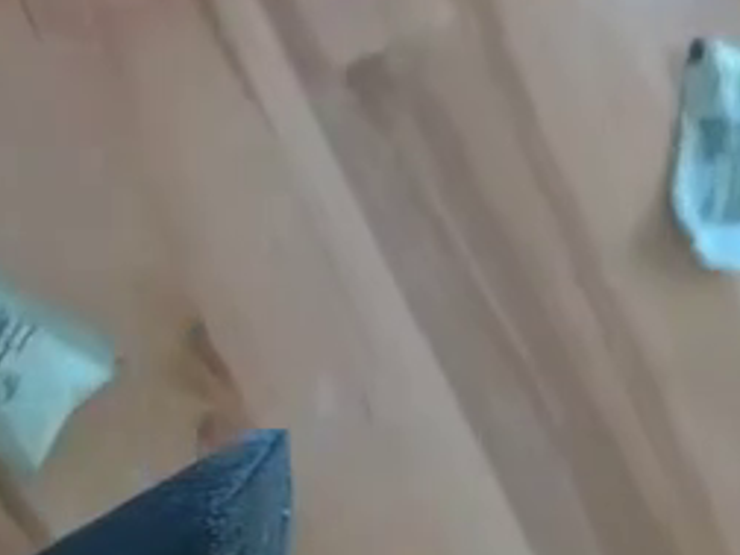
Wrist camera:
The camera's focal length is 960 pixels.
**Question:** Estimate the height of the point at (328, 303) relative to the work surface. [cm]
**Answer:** About 0.0 cm

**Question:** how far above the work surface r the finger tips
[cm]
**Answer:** About 12.4 cm

